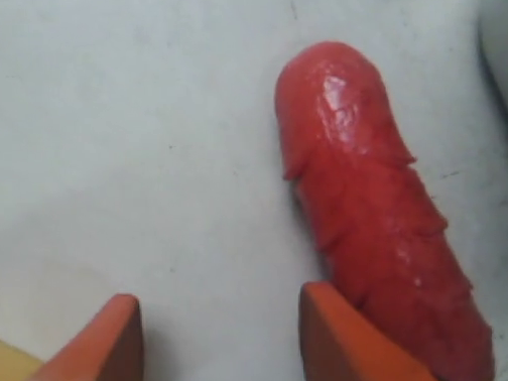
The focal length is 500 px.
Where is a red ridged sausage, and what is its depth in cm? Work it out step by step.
Pixel: (377, 224)
Opposite edges: (324, 255), (433, 205)
Size in pixels = √((433 - 324)² + (255 - 205)²) = 120 px
Real size ≈ 2.6 cm
Distance = focal length · real size / size in pixels = 500 · 2.6 / 120 = 10.8 cm
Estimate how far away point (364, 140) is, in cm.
11.0
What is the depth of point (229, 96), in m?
0.14
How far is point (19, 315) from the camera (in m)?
0.14
